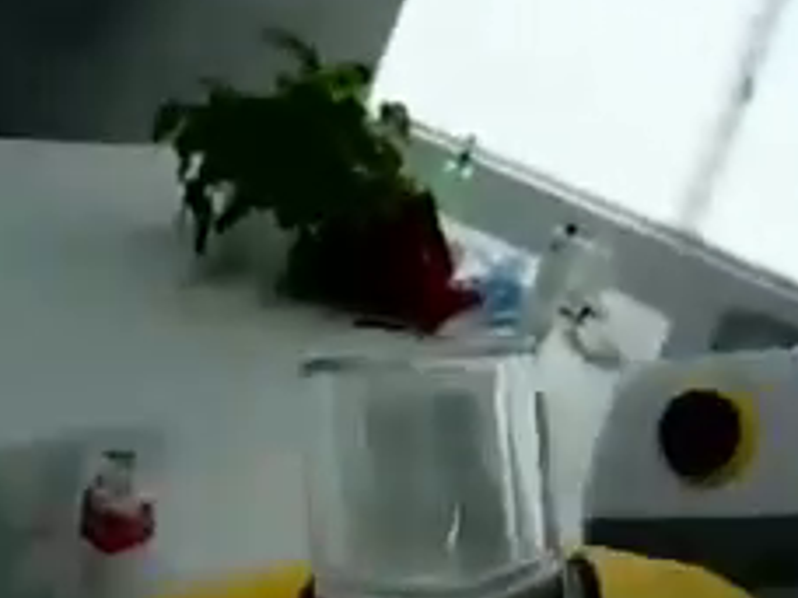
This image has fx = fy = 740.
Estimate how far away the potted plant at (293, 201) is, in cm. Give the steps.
Physical size ≈ 33.4 cm
Edge pixels: (194, 237), (409, 161)
Size in the image = √((409 − 194)² + (237 − 161)²) = 228 px
Distance from the camera = focal length × physical size ÷ size in the image = 740 × 33.4 ÷ 228 = 108.4 cm
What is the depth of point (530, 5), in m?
2.480
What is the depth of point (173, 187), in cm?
136.9
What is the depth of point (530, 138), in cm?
252.3
